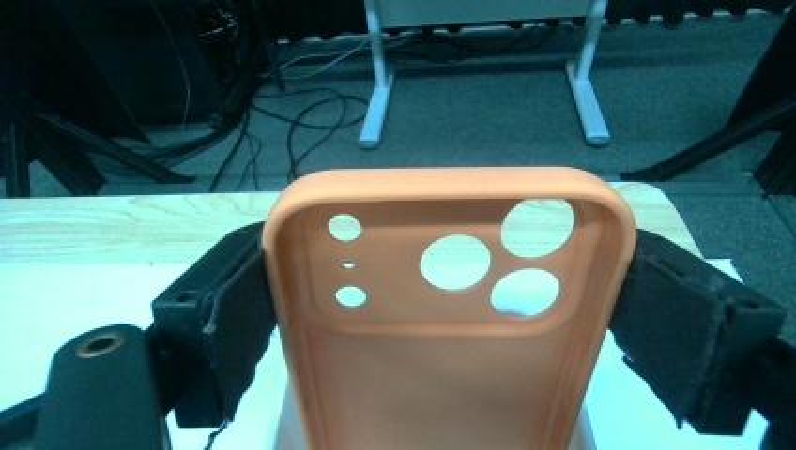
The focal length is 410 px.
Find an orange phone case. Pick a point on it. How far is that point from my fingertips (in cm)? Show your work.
Where the fingertips would meet: pixel (429, 248), depth ≈ 11.2 cm
Orange phone case: pixel (434, 368), depth ≈ 10.6 cm
Ahead = object depth - fingertip depth = 10.6 - 11.2 = -0.6 cm
Right of the fingertips ≈ 0.1 cm
Down from the fingertips ≈ 3.1 cm
Distance = √(ahead² + right² + down²) = √((-0.6)² + 0.1² + 3.1²) = 3.2 cm
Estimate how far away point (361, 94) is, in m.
1.664
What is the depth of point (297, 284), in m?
0.092
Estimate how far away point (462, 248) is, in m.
0.296
